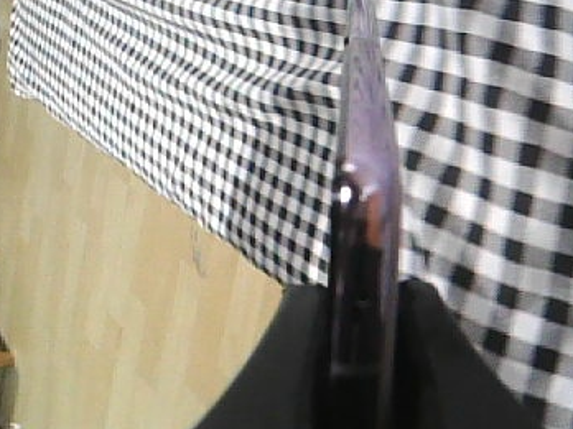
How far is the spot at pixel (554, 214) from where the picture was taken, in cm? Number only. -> 31.7
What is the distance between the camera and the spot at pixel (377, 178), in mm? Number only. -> 107
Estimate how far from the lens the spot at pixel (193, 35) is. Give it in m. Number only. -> 0.791
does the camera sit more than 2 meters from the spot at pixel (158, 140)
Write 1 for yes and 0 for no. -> 0
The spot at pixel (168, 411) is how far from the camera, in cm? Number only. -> 206.0
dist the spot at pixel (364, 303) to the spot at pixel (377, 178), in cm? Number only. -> 1.7
